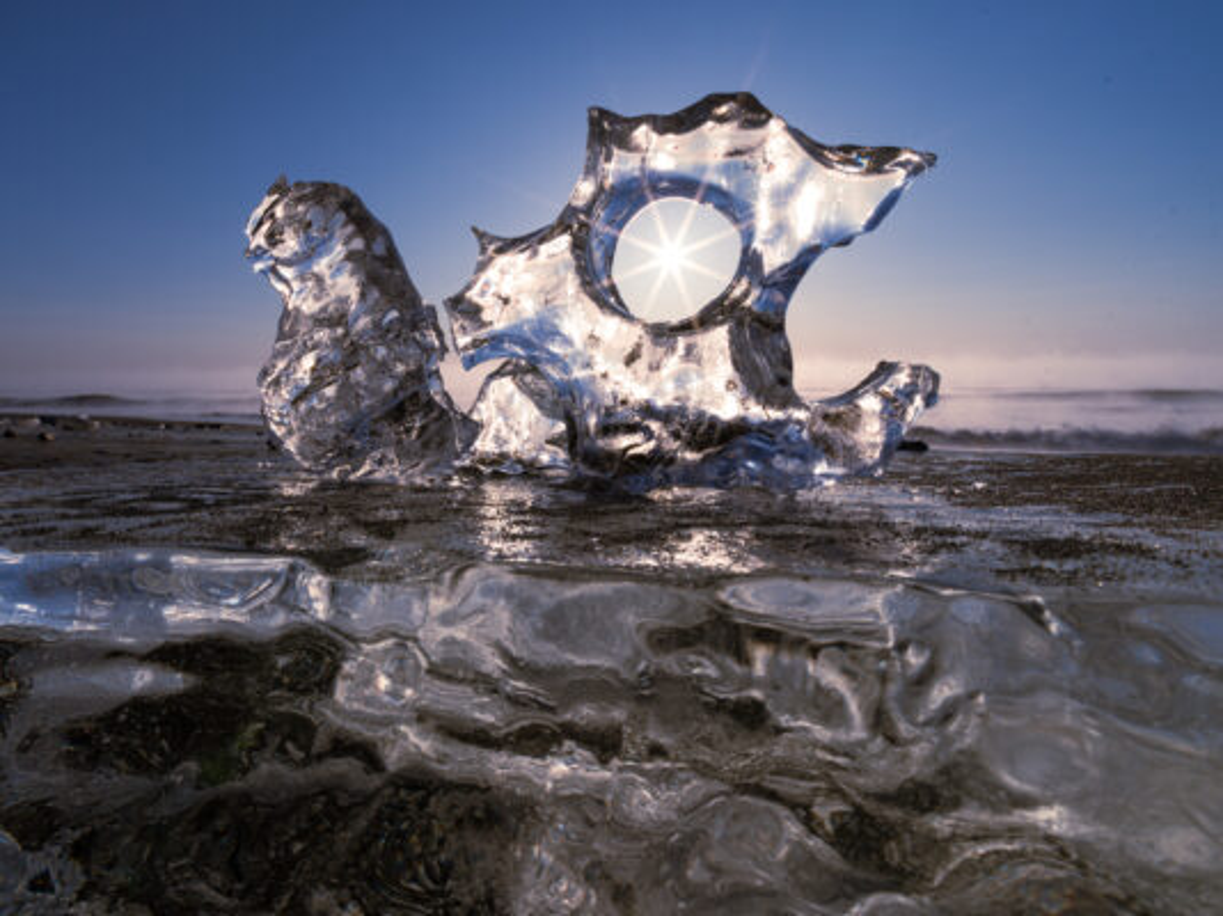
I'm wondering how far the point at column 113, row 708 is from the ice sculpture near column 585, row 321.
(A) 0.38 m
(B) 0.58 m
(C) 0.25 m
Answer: (A) 0.38 m
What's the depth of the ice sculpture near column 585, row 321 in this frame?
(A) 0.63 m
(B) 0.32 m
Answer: (A) 0.63 m
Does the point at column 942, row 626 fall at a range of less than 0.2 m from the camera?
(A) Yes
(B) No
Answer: (B) No
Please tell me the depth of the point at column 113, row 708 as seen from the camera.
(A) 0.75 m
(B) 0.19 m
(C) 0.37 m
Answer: (C) 0.37 m
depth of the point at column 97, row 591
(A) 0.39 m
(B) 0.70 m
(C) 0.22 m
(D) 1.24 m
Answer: (A) 0.39 m
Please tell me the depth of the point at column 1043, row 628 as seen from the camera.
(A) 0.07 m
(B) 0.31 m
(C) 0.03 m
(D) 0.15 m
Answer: (B) 0.31 m
